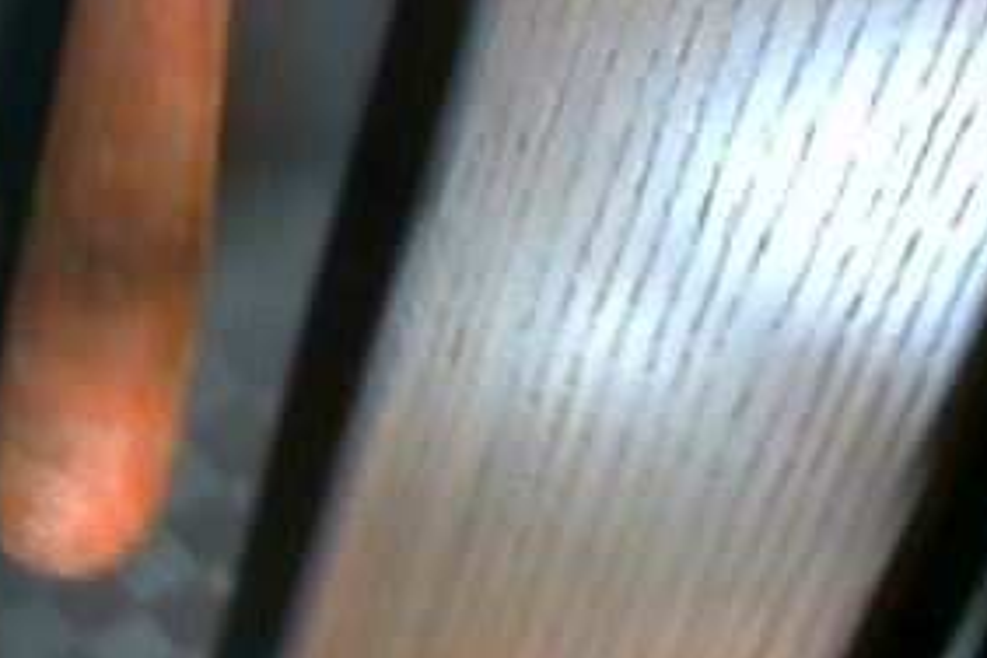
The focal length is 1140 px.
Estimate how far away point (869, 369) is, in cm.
21.5
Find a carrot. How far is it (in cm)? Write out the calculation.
Location: (106, 292)
Opposite edges: (52, 124), (216, 157)
Size in the image = sqrt((216 - 52)^2 + (157 - 124)^2) = 167 px
Physical size: about 2.2 cm
Distance = focal length * physical size / size in the image = 1140 * 2.2 / 167 = 15.0 cm
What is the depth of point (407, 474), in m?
0.205
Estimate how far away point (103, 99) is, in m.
0.151
